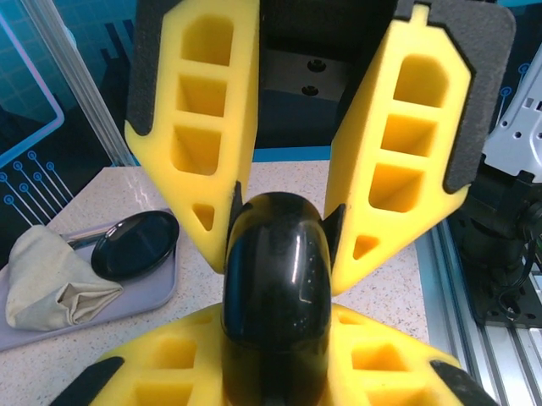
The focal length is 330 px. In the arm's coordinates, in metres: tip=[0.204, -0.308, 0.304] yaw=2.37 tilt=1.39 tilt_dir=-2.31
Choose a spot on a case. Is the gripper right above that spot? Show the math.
Case: at (275, 280)
Where the gripper would land: (275, 323)
Error right in the picture: about 0.007 m
Error up in the picture: about -0.017 m (as if seen from straight overhead; perspective puts the point's pixel above the landing spot)
Picture right, in the arm's axes = (cos(yaw), sin(yaw)) = (cos(2.37), sin(2.37)) = (-0.717, 0.697)
Picture up, in the arm's axes = (-sin(yaw), cos(yaw)) = (-0.697, -0.717)
Move = error right * picture right + error up * picture up = 0.007 * (-0.717, 0.697) + (-0.017) * (-0.697, -0.717) = (0.007, 0.017) m
New position = tip + move = (0.204, -0.308) + (0.007, 0.017) = (0.211, -0.291) m
Length of the move = sqrt(0.007^2 + 0.017^2) = 0.018 m
Lined up (within 0.02 m)? 0.018 < 0.02, so yes
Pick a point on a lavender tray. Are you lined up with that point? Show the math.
Lavender tray: at (156, 290)
Where the gripper would land: (275, 323)
Error right in the picture: about -0.229 m
Error up in the picture: about 0.248 m
Picture right, in the arm's axes = (cos(yaw), sin(yaw)) = (cos(2.37), sin(2.37)) = (-0.717, 0.697)
Picture up, in the arm's axes = (-sin(yaw), cos(yaw)) = (-0.697, -0.717)
Move = error right * picture right + error up * picture up = -0.229 * (-0.717, 0.697) + 0.248 * (-0.697, -0.717) = (-0.009, -0.337) m
New position = tip + move = (0.204, -0.308) + (-0.009, -0.337) = (0.195, -0.645) m
Length of the move = sqrt((-0.009)^2 + (-0.337)^2) = 0.337 m
Lined up (within 0.02 m)? 0.337 >= 0.02, so no
